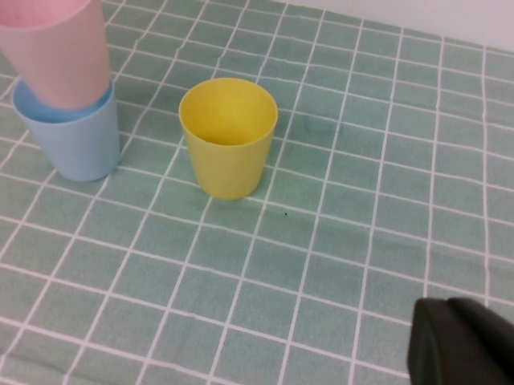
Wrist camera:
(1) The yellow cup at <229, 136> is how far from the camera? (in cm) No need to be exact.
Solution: 45
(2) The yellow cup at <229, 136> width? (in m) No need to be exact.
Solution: 0.07
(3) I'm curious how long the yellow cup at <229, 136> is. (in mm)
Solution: 105
